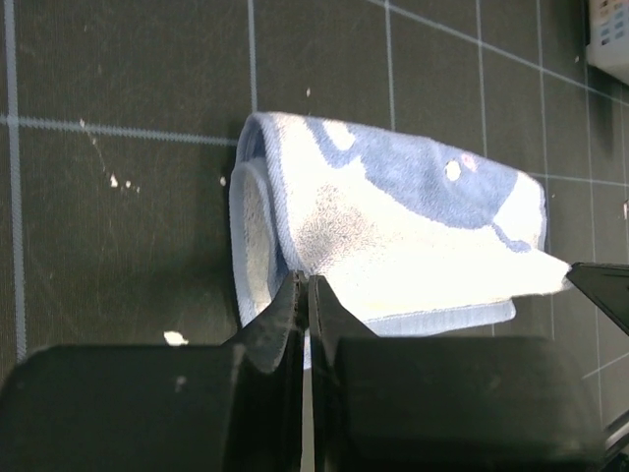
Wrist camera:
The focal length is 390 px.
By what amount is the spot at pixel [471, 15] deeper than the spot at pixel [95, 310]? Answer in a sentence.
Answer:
Taking the spot at pixel [95, 310] as the reference, the spot at pixel [471, 15] is farther away by 15.9 cm.
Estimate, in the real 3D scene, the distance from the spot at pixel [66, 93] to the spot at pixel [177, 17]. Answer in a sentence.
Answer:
The spot at pixel [66, 93] and the spot at pixel [177, 17] are 6.6 cm apart.
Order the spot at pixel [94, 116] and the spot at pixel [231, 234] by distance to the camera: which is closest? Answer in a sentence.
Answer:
Comparing the spot at pixel [94, 116] with the spot at pixel [231, 234], the nearer to the camera is the spot at pixel [94, 116].
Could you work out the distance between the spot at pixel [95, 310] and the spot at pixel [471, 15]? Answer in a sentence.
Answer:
The Euclidean distance from the spot at pixel [95, 310] to the spot at pixel [471, 15] measures 35.2 cm.
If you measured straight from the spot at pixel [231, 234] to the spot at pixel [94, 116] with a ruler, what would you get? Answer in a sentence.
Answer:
The 3D distance between the spot at pixel [231, 234] and the spot at pixel [94, 116] comes to 7.9 cm.
